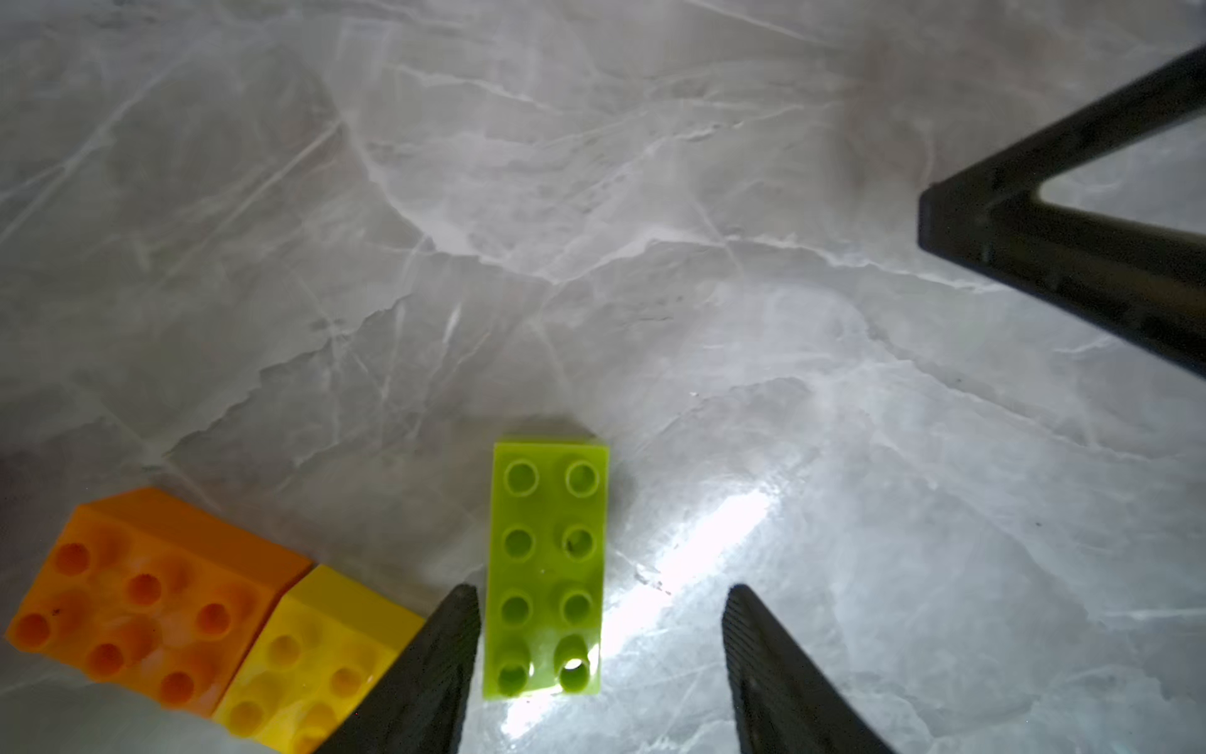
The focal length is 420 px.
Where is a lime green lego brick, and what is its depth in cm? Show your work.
Position in the image: (548, 567)
Edges: (487, 568), (604, 573)
Size in the image = √((604 − 487)² + (573 − 568)²) = 117 px
Real size ≈ 3.1 cm
Distance = focal length × real size ÷ size in the image = 420 × 3.1 ÷ 117 = 11.1 cm
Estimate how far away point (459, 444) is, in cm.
13.1
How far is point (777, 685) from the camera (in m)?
0.069
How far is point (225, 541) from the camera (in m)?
0.112
